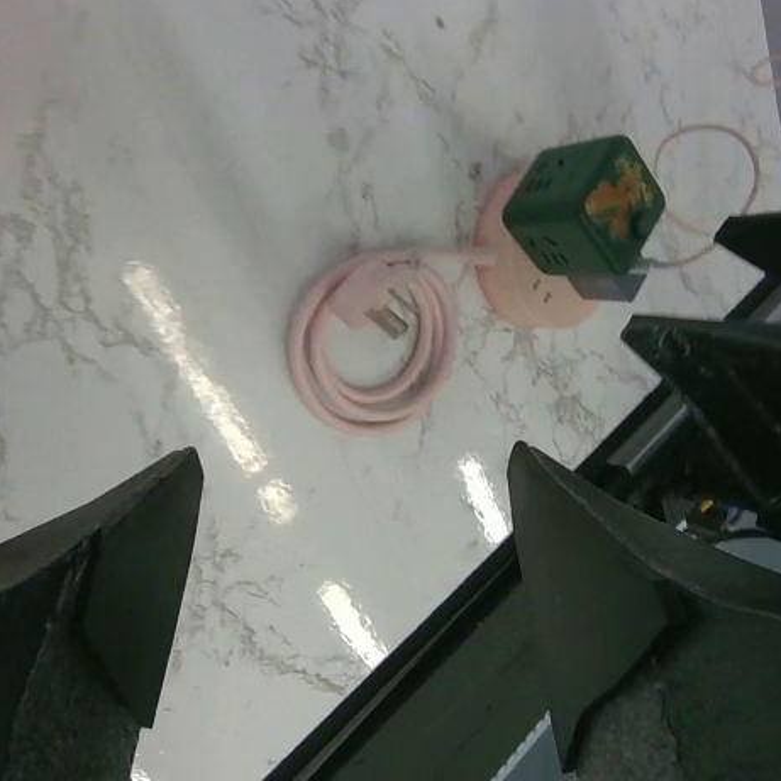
Camera-to-dark green cube range? Give it in cm.

32.7 centimeters

Say whether the arm needs to shift left or right to align with the dark green cube.

right

